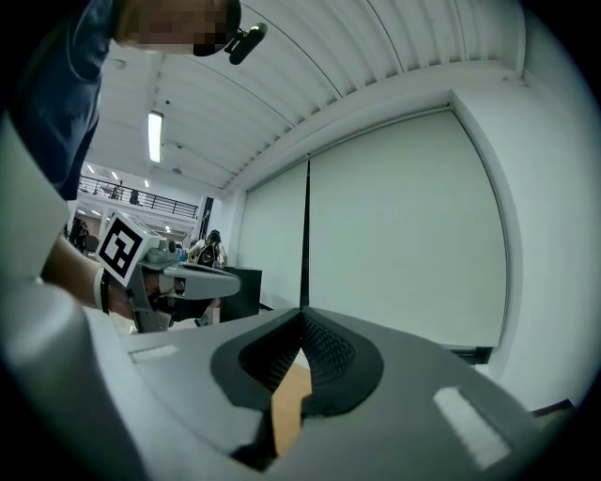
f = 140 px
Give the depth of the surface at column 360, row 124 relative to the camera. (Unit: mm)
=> around 1200 mm
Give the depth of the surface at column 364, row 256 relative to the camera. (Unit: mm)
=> around 1120 mm
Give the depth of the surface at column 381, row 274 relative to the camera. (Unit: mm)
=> around 996 mm
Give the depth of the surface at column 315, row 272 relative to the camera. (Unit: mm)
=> around 1442 mm
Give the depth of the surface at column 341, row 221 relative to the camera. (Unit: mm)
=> around 1329 mm
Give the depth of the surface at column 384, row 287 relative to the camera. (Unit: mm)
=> around 962 mm
